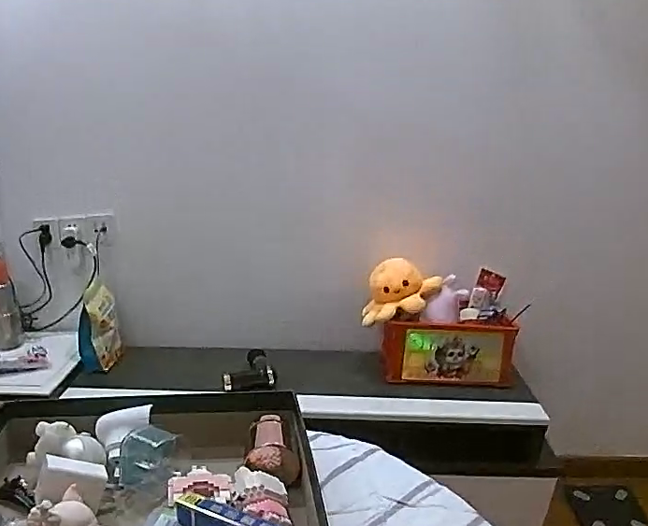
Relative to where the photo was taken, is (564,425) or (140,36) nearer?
(140,36)

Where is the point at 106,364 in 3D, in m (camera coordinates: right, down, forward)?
(-0.570, 0.259, 1.420)

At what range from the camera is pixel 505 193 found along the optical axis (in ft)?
5.017

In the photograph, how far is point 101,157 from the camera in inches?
58.31

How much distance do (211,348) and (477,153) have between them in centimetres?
91.2

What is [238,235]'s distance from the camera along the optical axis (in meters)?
1.538

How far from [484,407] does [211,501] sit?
104.1 cm

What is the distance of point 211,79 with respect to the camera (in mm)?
1452

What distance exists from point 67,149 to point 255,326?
2.379 ft

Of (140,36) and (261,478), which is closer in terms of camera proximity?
(261,478)

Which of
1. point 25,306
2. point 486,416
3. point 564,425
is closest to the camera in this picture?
point 486,416

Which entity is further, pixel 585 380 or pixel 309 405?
pixel 585 380

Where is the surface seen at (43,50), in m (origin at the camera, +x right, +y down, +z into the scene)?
(-0.727, -0.636, 1.408)

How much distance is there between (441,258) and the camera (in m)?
1.562

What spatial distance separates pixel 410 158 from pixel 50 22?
40.81 inches

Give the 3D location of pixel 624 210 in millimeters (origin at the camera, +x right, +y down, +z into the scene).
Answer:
(887, -201, 1540)

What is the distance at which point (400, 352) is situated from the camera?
4.547 ft

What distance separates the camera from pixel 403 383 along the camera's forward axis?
4.569 feet

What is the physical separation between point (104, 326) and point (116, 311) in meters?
0.145

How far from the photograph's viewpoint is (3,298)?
1425 mm

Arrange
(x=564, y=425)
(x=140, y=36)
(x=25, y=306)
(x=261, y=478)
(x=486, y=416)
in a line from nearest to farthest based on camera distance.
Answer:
1. (x=261, y=478)
2. (x=486, y=416)
3. (x=140, y=36)
4. (x=25, y=306)
5. (x=564, y=425)

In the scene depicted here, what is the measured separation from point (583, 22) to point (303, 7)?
2.573ft

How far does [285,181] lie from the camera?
59.57 inches
